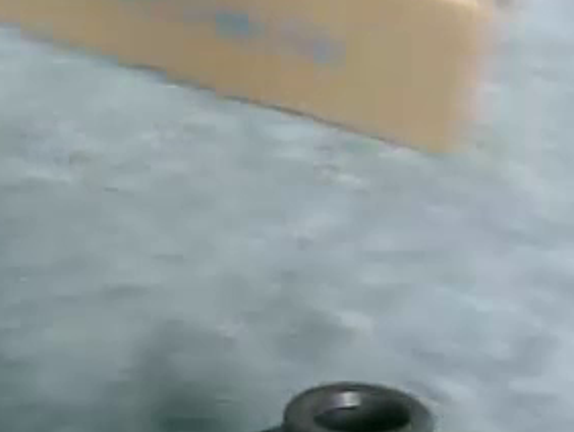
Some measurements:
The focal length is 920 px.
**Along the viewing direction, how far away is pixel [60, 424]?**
Approx. 7.6 inches

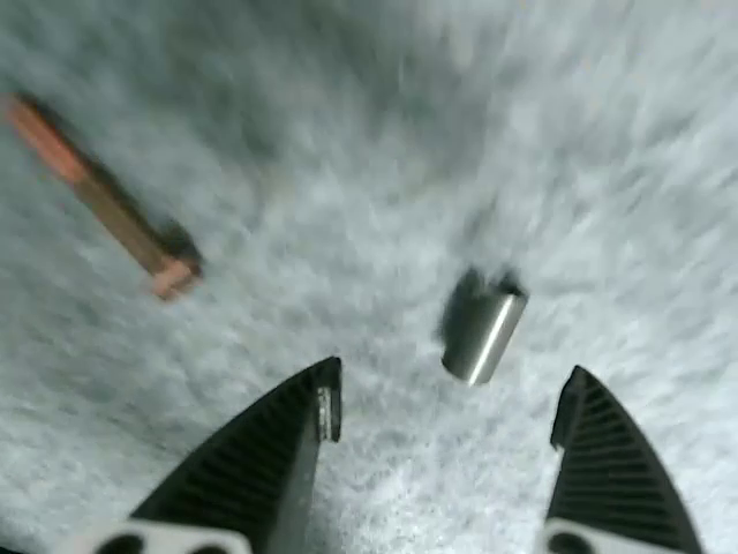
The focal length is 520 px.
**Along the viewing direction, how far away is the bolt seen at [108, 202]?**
Approx. 6.2 inches

